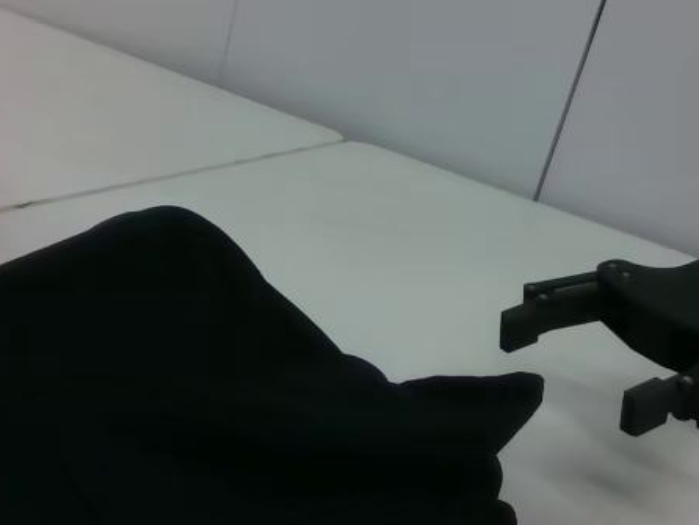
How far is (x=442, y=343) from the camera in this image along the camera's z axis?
0.527m

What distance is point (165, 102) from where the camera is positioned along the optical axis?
858 millimetres

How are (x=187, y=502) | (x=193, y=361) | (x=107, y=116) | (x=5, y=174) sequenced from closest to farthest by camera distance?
1. (x=187, y=502)
2. (x=193, y=361)
3. (x=5, y=174)
4. (x=107, y=116)

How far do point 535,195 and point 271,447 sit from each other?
1.858 ft

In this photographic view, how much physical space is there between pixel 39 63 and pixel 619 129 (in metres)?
0.525

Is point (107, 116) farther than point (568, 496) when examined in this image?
Yes

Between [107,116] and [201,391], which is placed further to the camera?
[107,116]

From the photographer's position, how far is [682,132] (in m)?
0.816

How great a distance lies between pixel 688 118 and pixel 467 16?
0.207 metres

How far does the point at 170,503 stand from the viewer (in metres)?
0.325

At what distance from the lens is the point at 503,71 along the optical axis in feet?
2.817

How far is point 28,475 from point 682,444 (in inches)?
12.71

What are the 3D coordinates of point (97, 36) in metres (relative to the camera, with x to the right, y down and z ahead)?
(-0.272, -0.244, 1.021)

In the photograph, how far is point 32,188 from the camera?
580mm

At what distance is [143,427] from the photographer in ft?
1.168

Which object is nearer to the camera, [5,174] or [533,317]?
[533,317]

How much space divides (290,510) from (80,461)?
2.99 inches

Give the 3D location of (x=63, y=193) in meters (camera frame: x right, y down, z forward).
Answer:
(-0.178, -0.043, 0.586)

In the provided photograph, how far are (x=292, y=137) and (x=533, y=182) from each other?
0.222m

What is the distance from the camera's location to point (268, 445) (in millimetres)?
360

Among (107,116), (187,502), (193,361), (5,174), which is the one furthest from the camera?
(107,116)

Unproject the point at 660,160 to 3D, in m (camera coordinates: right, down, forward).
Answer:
(0.263, -0.087, 0.829)

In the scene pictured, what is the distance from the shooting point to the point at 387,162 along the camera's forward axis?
2.862ft
